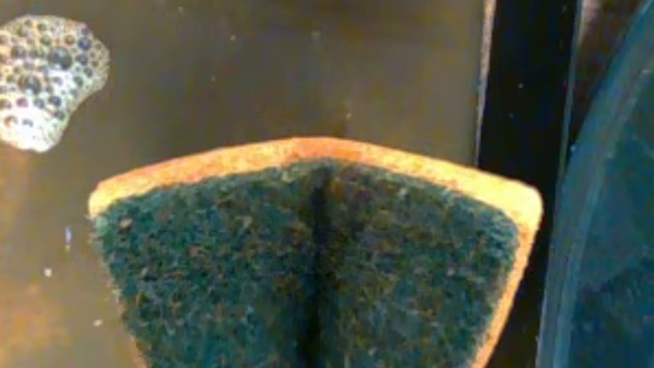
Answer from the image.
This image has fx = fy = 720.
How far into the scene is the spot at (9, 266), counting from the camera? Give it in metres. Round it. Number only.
0.18

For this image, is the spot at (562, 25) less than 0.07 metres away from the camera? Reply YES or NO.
NO

